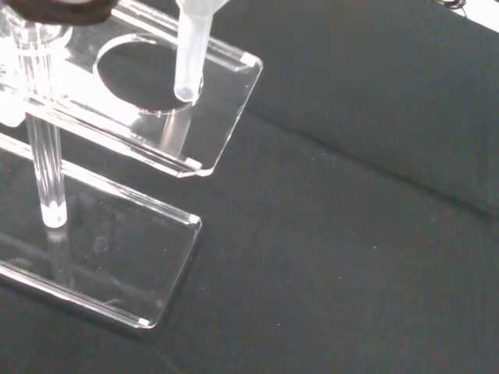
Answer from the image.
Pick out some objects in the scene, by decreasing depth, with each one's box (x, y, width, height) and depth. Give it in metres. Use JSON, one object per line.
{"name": "clear acrylic rack", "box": [0, 0, 263, 328], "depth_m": 0.355}
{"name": "clear plastic tube", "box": [6, 9, 64, 219], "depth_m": 0.203}

